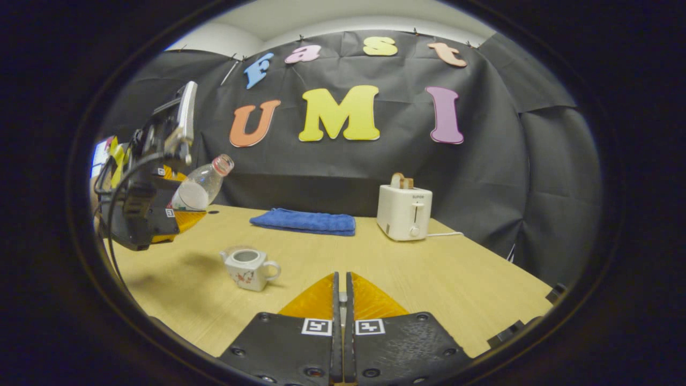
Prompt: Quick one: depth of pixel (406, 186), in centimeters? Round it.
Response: Depth: 53 cm.

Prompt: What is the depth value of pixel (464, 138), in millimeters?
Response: Depth: 553 mm.

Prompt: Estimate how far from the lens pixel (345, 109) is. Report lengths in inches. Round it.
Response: I'd say 26 in.

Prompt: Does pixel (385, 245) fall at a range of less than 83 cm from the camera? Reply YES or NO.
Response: YES

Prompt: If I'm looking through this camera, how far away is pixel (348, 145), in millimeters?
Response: It's 672 mm away.

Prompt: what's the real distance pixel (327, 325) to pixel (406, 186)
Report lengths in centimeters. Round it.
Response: ~52 cm

